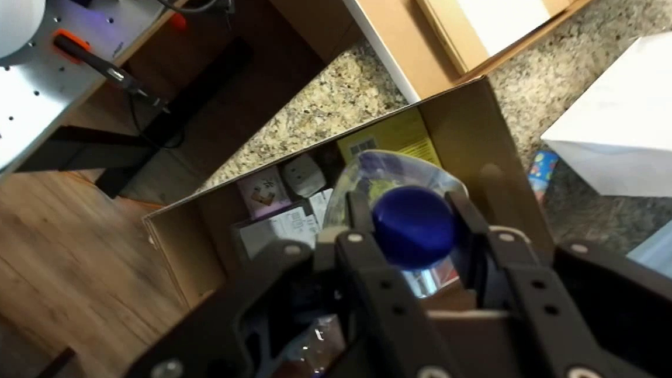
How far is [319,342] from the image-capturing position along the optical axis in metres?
0.679

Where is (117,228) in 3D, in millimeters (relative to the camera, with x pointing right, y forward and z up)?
(-747, 1462, -136)

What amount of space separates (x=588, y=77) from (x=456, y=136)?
362 mm

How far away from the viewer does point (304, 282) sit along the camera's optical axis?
0.382 ft

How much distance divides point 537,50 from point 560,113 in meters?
0.119

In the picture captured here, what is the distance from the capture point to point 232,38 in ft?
4.859

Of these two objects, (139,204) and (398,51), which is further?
(139,204)

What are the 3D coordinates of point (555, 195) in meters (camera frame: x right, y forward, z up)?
(0.386, 0.758, -0.011)

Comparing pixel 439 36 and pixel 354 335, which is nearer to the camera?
pixel 354 335

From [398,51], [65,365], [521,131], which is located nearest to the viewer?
[398,51]

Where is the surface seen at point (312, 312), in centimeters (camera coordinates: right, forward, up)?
(-0.7, 12.1, -3.5)

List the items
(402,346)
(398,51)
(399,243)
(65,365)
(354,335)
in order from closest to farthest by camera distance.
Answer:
1. (402,346)
2. (354,335)
3. (399,243)
4. (398,51)
5. (65,365)

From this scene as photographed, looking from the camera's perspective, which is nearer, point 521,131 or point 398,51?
point 398,51

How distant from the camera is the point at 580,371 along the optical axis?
0.236 feet

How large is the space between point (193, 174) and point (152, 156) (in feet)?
0.513

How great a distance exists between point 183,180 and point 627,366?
1.523m

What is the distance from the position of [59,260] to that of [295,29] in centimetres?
111.4

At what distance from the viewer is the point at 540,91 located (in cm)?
75.4

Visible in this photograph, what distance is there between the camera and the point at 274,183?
0.618m

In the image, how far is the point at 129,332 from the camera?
4.905 ft

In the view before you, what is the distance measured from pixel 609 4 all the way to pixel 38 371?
6.234ft

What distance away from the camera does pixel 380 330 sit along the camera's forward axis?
8.3 cm

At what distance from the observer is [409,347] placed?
0.077m
